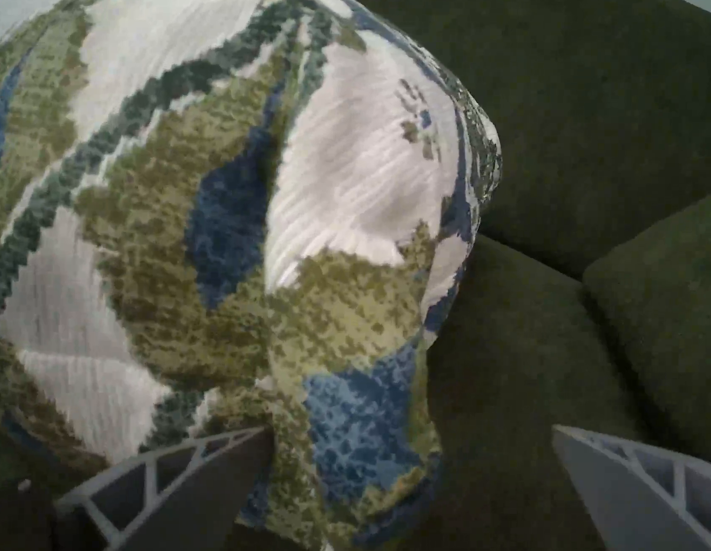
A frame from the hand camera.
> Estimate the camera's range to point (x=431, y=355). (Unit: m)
Around 0.31 m
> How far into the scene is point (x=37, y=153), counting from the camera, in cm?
Around 10 cm
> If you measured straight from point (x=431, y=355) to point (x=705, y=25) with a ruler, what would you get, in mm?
Around 613 mm
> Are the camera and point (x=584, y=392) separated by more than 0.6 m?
No
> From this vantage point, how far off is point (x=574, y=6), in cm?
Around 51 cm
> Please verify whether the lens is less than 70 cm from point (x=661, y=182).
Yes
